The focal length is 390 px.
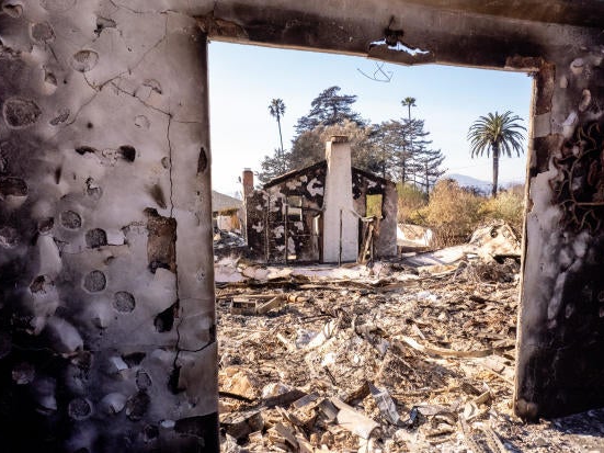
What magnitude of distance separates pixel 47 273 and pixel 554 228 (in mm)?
3794

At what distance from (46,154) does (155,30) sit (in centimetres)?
91

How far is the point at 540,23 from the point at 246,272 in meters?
8.60

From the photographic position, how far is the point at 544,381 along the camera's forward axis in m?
3.51

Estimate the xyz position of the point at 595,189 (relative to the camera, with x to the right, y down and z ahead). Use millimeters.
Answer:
(2564, -326, 3467)

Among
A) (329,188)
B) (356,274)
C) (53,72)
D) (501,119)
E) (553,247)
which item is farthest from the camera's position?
(501,119)

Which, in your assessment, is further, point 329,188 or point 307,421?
point 329,188

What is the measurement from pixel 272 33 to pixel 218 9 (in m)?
0.35

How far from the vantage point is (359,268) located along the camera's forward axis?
13.0 m

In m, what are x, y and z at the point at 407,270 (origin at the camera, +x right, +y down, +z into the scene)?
(3.25, 1.36, 12.13)

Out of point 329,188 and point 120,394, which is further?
point 329,188

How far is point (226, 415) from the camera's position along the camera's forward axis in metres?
3.50

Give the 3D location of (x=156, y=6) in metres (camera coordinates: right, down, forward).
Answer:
(-0.82, -1.23, 2.14)

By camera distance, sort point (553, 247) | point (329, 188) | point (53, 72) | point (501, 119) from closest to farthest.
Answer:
point (53, 72)
point (553, 247)
point (329, 188)
point (501, 119)

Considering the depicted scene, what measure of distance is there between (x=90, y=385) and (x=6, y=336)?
53 cm

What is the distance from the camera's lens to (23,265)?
2.04 meters

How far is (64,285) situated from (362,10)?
2.53 metres

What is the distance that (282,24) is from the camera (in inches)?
95.3

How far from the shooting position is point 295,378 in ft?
14.9

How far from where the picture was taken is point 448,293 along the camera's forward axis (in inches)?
341

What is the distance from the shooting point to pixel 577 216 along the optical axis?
3.44m

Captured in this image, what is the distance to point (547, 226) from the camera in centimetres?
337

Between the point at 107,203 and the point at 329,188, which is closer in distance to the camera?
the point at 107,203
